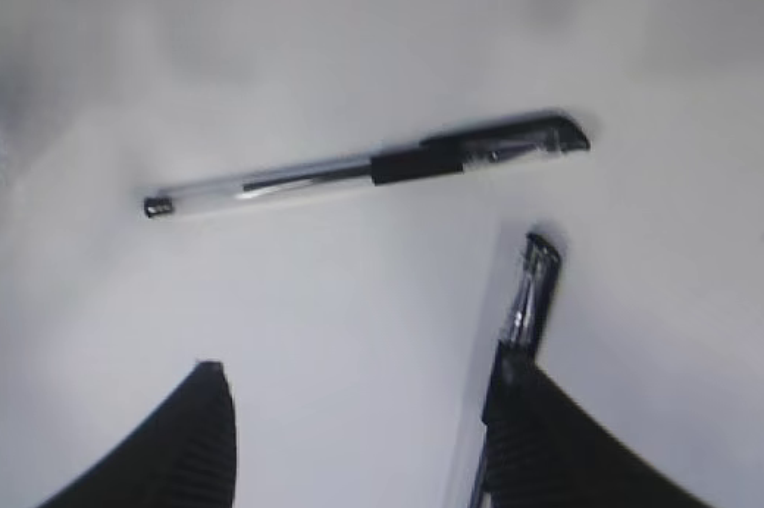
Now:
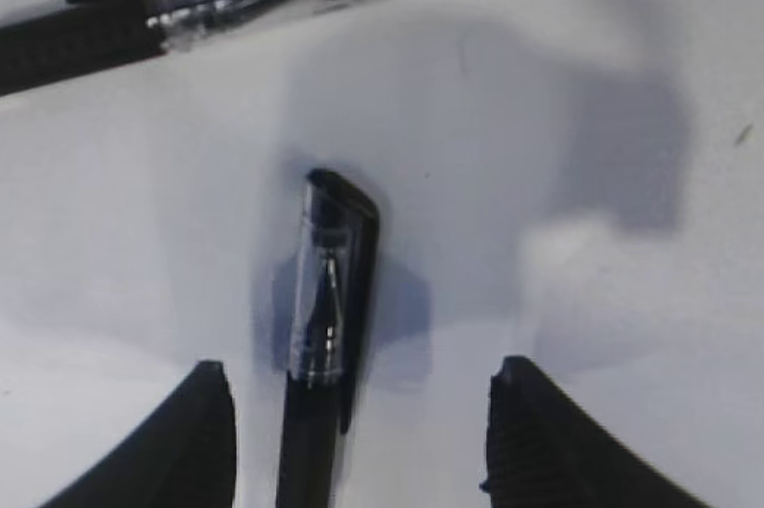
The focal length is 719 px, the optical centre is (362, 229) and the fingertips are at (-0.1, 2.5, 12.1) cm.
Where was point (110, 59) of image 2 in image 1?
[438, 173]
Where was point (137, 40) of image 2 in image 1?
[453, 165]
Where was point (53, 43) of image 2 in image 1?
[412, 163]
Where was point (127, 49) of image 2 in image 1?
[447, 168]
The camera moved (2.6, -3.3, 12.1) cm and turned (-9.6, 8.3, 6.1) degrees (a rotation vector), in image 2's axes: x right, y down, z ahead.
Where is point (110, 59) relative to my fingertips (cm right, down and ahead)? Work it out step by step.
Same point in image 1: (438, 173)
Lens distortion: small
With the camera's turn undone = (438, 173) rotated by (9.6, -8.3, -6.1) degrees = (321, 47)
Disparity in x = 321 - 110 = 211 px
Pixels from centre = 321 - 362 = -41 px
Depth = (focal length × move right - pixels from centre × move ahead) / disparity = (719 × 2.6 - (-41) × 12.1) / 211 = (1869.4 - (-496.1)) / 211 = 2365.5 / 211 = 11.2 cm
Right of the camera = (x - centre x) × depth / focal length = (110 - 362) × 11.2 / 719 = -3.9 cm
Down from the camera = (y - centre y) × depth / focal length = (59 - 229) × 11.2 / 719 = -2.6 cm
Offset = (right, down, depth) - fingertips = (-3.9, -2.6, 11.2) - (-0.1, 2.5, 12.1) = (-3.8, -5.1, -0.9) cm
Would closing now pinch that exact spot? no
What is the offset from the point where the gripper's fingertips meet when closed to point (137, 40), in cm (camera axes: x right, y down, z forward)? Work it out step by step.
Same point in image 1: (453, 165)
Lens distortion: small
With the camera's turn undone = (453, 165) rotated by (9.6, -8.3, -6.1) degrees = (335, 37)
Disparity in x = 335 - 137 = 198 px
Pixels from centre = 335 - 362 = -27 px
Depth = (focal length × move right - pixels from centre × move ahead) / disparity = (719 × 2.6 - (-27) × 12.1) / 198 = (1869.4 - (-326.7)) / 198 = 2196.1 / 198 = 11.1 cm
Right of the camera = (x - centre x) × depth / focal length = (137 - 362) × 11.1 / 719 = -3.5 cm
Down from the camera = (y - centre y) × depth / focal length = (40 - 229) × 11.1 / 719 = -2.9 cm
Offset = (right, down, depth) - fingertips = (-3.5, -2.9, 11.1) - (-0.1, 2.5, 12.1) = (-3.4, -5.4, -1.0) cm
Would closing now pinch that exact spot? no
